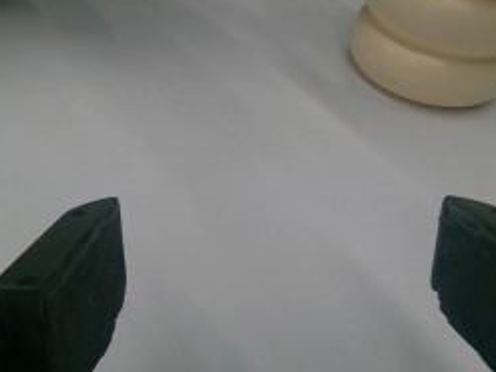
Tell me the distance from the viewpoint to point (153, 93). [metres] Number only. 0.243
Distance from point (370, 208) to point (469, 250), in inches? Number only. 4.5
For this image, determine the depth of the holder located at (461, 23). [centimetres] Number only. 22.1
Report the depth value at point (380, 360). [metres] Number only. 0.150
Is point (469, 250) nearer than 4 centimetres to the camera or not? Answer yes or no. No.
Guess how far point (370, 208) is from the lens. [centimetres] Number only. 20.0
